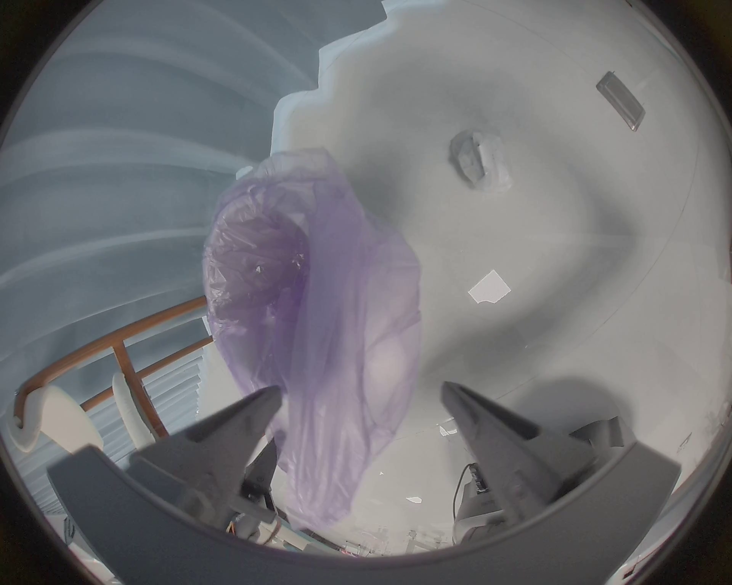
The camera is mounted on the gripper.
> I want to know how far the spot at pixel column 533, row 252 is from the camera. Measure in inches.
10.3 inches
> Q: distance between the spot at pixel column 275, row 149 and the spot at pixel column 478, row 249, in inches?
19.5 inches
> What depth would a depth sensor at the camera report for the spot at pixel column 331, row 137, in inches?
13.4 inches
> Say the depth of the spot at pixel column 478, row 249. Measure in inches.
11.8 inches
